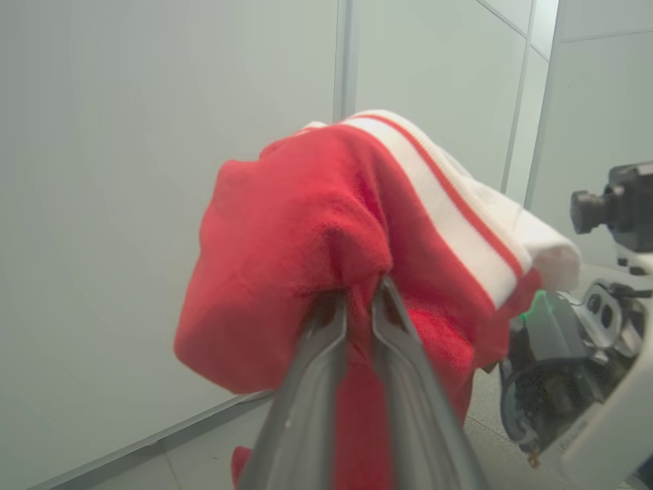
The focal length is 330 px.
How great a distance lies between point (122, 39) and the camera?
19.96 inches

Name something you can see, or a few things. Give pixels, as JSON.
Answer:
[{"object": "clothing", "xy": [309, 224]}]

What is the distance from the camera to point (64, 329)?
56.7 cm

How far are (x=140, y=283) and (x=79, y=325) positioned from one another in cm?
10.8

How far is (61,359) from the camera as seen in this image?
575 millimetres

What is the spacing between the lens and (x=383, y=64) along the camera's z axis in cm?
85.5

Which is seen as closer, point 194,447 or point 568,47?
point 194,447

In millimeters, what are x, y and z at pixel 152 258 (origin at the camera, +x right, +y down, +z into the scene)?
(-307, 23, 625)

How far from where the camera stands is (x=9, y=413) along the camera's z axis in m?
0.55

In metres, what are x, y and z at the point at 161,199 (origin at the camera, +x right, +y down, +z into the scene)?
(-0.285, -0.079, 0.608)

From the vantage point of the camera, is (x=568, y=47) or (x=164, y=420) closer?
(x=164, y=420)

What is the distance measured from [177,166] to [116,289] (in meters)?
0.23

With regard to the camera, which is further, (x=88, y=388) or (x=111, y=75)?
(x=88, y=388)

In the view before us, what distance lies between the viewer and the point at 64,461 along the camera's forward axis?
0.62 metres

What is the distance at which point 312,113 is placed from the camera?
76.0 cm

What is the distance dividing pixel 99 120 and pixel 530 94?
1491 millimetres

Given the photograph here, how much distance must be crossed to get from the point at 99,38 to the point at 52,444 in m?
0.66

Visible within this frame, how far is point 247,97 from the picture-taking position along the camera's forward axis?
652 mm
